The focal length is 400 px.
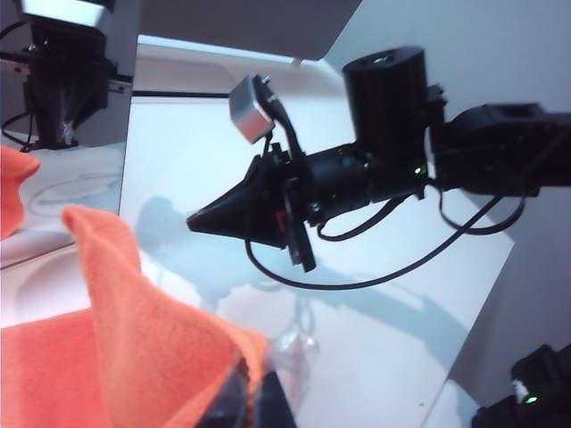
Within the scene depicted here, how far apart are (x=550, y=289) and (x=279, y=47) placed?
2.950 feet

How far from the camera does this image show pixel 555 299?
103.5cm

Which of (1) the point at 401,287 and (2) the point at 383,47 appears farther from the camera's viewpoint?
(2) the point at 383,47

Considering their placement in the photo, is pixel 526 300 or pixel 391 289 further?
pixel 526 300

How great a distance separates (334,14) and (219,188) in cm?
61.7

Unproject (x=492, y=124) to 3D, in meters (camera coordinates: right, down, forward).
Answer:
(0.145, -0.066, 0.297)

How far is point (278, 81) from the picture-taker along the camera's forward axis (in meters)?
0.914

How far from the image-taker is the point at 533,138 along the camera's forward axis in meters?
0.292

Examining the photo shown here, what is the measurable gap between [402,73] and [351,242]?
1.236ft

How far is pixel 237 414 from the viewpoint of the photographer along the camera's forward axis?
0.078 m

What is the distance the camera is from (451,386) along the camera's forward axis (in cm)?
53.2

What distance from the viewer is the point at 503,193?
0.994 feet

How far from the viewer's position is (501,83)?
3.155 feet

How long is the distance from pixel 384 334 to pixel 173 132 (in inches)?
15.70

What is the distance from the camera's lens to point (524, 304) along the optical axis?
3.548 ft

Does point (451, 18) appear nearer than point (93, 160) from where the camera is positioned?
No

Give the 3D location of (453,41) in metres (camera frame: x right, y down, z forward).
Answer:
(0.392, -0.425, 0.995)

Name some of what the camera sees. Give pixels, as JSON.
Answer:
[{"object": "cloth", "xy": [134, 329]}]
